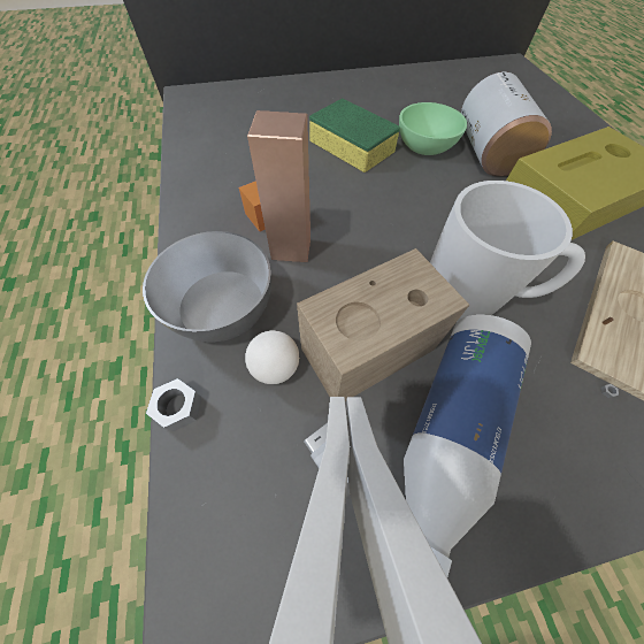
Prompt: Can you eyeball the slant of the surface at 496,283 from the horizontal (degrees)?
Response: 88

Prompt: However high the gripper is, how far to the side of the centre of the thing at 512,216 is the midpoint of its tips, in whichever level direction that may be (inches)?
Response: 8

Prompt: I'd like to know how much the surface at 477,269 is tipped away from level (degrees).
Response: 88

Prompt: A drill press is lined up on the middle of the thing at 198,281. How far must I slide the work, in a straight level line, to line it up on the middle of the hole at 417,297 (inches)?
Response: 7

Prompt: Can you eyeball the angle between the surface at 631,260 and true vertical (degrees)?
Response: 90

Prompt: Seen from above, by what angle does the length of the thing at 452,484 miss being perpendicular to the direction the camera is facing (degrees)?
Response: 61

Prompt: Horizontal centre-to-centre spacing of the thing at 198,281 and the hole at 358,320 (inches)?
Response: 5

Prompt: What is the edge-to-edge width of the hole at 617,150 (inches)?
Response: 1

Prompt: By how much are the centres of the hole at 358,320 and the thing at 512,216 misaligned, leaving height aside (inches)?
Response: 5

